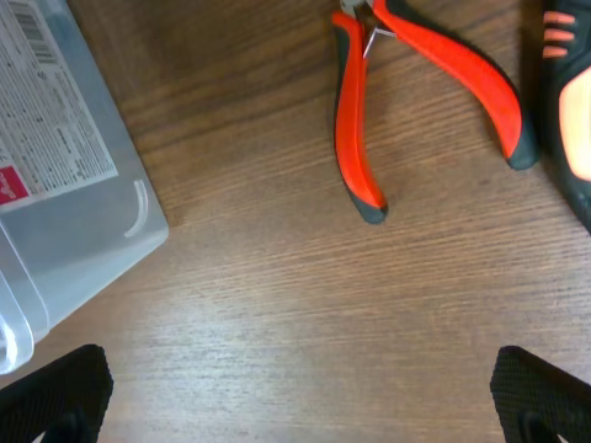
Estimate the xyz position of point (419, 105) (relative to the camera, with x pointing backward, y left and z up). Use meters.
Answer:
(-0.156, -0.049, 0.046)

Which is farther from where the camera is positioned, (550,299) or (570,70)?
(550,299)

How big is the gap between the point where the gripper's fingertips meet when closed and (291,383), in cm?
15.3

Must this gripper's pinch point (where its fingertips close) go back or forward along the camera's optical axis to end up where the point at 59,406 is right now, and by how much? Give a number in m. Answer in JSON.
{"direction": "back", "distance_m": 0.019}

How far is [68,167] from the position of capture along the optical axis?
6.67 inches

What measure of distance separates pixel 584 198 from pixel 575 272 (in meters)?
0.039

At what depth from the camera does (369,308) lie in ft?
0.648

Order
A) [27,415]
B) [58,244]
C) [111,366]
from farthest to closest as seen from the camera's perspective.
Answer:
[111,366] → [58,244] → [27,415]

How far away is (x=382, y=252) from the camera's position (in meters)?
0.185

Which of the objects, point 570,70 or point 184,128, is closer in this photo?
point 570,70

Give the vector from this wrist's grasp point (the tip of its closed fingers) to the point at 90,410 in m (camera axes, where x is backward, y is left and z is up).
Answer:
(0.008, 0.046, -0.007)

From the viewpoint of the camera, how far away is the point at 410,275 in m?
0.183

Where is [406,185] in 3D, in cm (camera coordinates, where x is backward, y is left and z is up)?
(-16.9, -4.7, 1.5)

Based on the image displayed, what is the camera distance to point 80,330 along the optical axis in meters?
0.297

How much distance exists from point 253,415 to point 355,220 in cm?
15.6

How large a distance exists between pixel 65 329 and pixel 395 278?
257mm

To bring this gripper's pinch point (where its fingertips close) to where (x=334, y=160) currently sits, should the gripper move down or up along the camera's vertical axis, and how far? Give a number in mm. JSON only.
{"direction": "up", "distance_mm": 62}

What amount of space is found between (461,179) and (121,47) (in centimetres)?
17.2

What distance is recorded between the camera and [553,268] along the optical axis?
0.522 feet

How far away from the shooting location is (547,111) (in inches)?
5.16

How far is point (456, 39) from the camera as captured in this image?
0.135 metres

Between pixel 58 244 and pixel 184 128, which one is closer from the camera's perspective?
pixel 58 244

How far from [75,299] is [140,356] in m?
0.134

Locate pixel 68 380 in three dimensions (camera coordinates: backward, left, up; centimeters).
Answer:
(-7.9, 4.5, -3.1)

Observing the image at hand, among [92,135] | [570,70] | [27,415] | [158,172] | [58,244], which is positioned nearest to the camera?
[27,415]

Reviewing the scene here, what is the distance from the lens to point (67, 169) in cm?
16.9

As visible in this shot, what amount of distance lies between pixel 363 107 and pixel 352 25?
0.032 m
